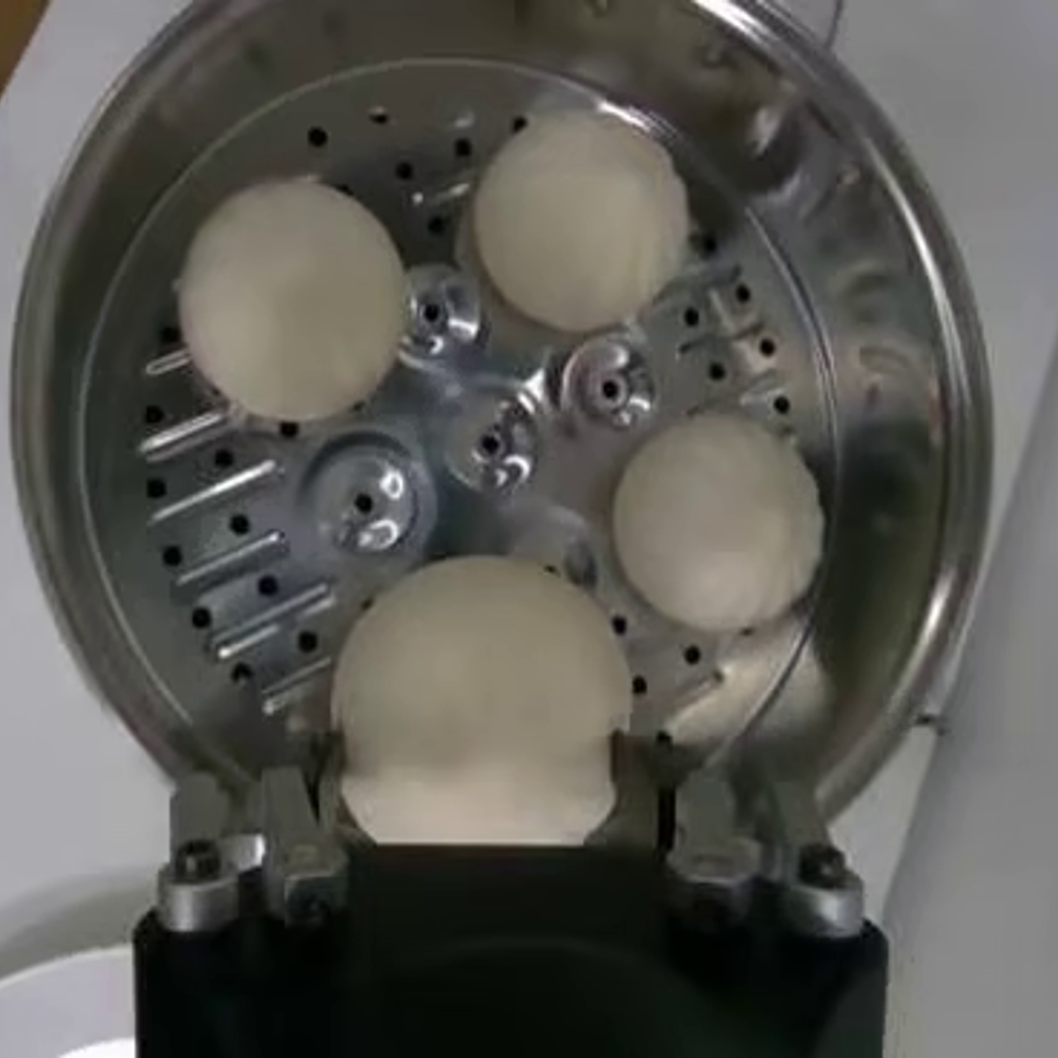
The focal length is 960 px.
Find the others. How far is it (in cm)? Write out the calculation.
Location: (291, 280)
Edges: (238, 409), (345, 195)
Size in the image = √((345 - 238)² + (409 - 195)²) = 239 px
Physical size ≈ 7.5 cm
Depth = focal length · physical size / size in the image = 960 · 7.5 / 239 = 30.1 cm
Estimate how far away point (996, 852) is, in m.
0.489
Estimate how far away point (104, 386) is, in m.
0.310
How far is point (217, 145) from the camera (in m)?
0.319
